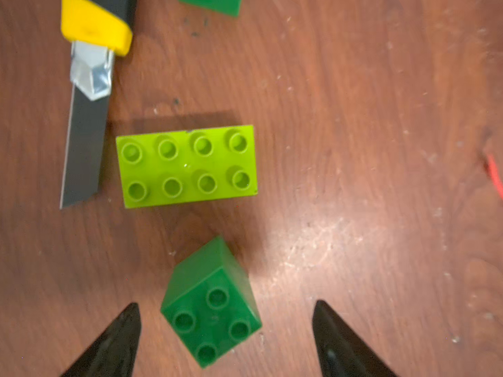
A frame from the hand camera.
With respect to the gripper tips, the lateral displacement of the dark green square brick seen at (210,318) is 8 mm left.
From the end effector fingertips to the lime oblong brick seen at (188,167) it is 59 mm.
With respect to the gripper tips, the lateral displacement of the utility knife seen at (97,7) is 60 mm left.
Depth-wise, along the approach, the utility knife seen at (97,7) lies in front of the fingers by 63 mm.
